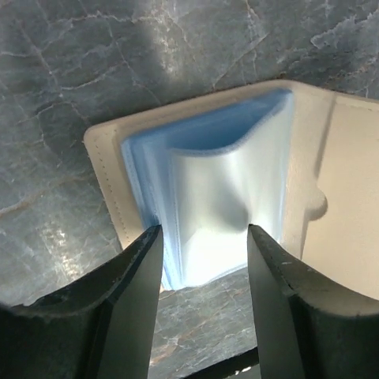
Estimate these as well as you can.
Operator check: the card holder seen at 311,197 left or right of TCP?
Relative to my fingers, the card holder seen at 311,197 is on my right.

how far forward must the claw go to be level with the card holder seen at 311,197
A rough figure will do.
The forward distance from the fingertips along the gripper's axis to the card holder seen at 311,197 is 1in.

